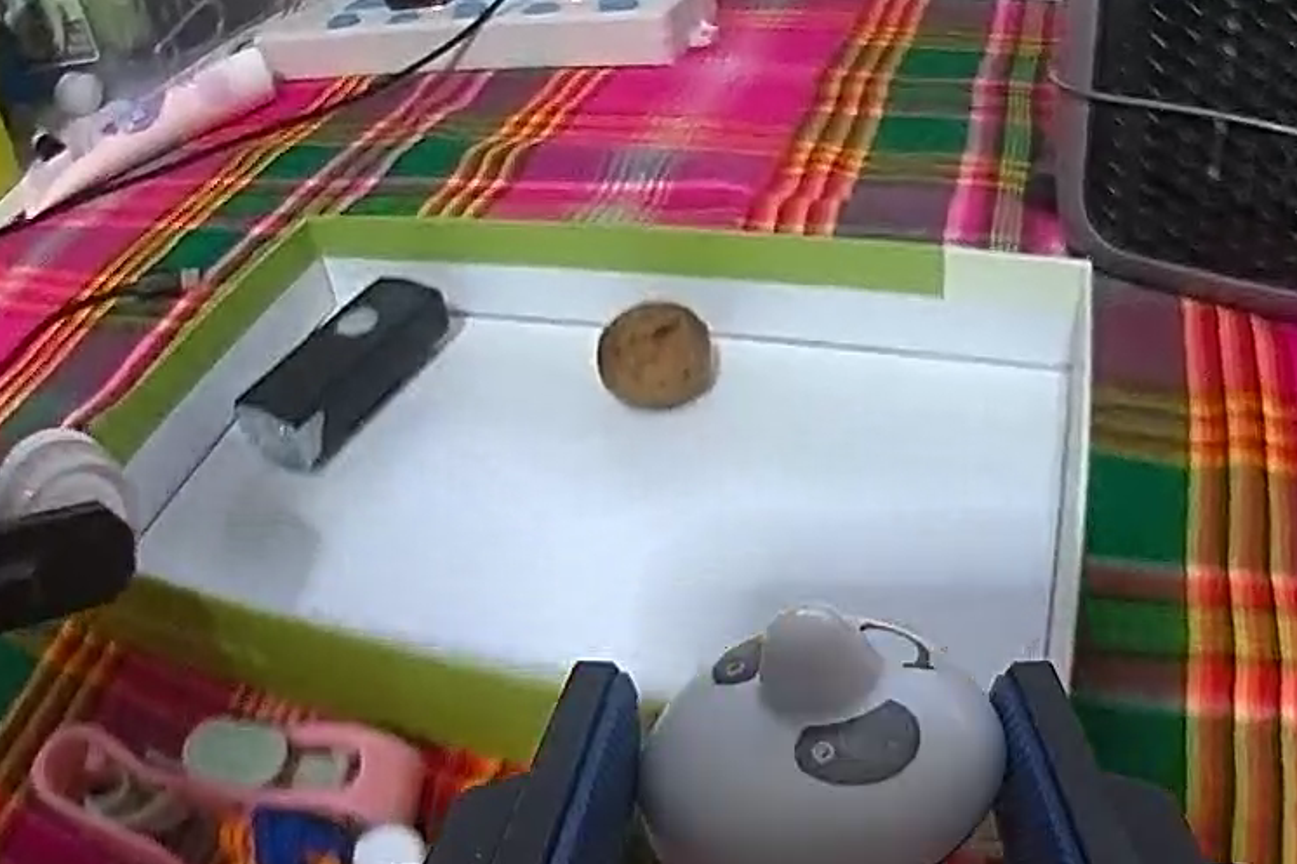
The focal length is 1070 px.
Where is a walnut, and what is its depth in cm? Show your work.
Position in the image: (658, 353)
Edges: (598, 375), (712, 337)
Apparent span = sqrt((712 - 598)^2 + (375 - 337)^2) = 120 px
Real span: about 3.1 cm
Distance from the camera = focal length * real span / apparent span = 1070 * 3.1 / 120 = 27.6 cm
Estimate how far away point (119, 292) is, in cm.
34.5
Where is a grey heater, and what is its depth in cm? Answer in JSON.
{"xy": [1271, 75], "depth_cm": 25.2}
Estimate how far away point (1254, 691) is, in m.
0.204
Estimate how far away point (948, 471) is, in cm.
25.8
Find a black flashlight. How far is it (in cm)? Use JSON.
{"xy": [336, 362], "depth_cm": 27.5}
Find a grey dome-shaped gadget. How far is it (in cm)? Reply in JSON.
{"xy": [823, 762], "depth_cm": 10.5}
